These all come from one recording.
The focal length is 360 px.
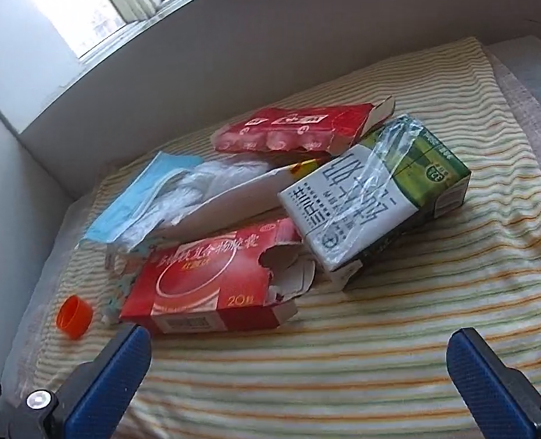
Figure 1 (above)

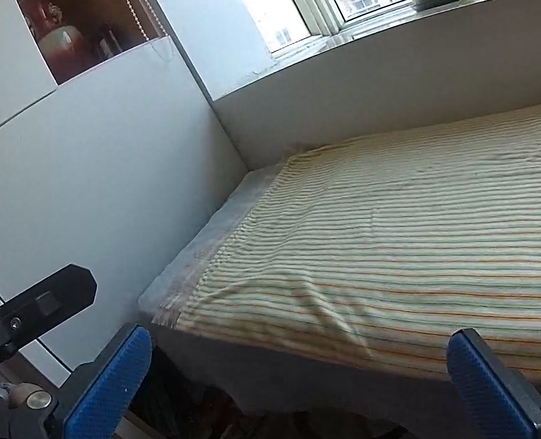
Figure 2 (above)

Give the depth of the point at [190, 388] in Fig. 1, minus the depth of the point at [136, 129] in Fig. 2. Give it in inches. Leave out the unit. -17.5
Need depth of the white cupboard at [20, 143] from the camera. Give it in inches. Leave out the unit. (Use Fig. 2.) 19.3
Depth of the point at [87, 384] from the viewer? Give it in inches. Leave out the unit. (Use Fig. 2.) 3.2
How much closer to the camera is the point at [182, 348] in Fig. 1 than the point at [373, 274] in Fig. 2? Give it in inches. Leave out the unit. 2.5
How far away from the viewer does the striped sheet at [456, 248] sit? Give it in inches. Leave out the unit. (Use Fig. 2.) 11.1
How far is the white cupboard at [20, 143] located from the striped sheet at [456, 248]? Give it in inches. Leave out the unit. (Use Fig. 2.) 25.3
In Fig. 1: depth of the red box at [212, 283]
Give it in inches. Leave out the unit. 9.7
